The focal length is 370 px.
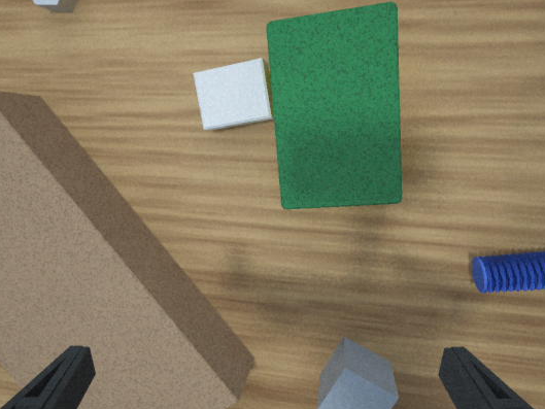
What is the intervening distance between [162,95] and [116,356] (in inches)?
6.35

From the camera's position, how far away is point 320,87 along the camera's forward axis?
0.176 meters

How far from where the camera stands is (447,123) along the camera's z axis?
0.202 meters

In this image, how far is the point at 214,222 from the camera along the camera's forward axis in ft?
0.776

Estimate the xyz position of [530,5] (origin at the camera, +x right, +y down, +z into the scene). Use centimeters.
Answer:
(12.8, -9.9, 18.6)

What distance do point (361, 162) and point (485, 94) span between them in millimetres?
81

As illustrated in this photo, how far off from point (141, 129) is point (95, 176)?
0.043 meters

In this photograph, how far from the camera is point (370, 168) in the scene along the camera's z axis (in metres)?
0.179

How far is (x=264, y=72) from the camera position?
19.6 centimetres

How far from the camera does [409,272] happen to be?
0.727 feet

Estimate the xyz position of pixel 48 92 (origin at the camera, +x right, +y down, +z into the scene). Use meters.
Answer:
(-0.148, -0.074, 0.239)

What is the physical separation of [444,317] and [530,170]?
9.6cm

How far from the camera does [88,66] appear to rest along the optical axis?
0.757 ft

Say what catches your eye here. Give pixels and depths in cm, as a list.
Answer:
- sponge (337,107): 17.6 cm
- block (235,95): 20.0 cm
- cube (356,387): 20.6 cm
- box (65,275): 21.3 cm

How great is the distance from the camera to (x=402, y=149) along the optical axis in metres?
0.209
